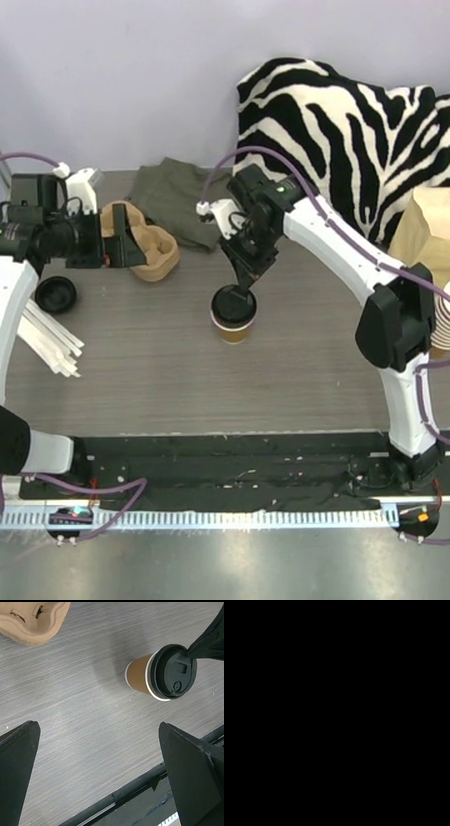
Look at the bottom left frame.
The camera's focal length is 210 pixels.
The cup near [137, 675] is positioned to the gripper's right.
The cup near [137, 675] sits 14.4 inches from the camera.
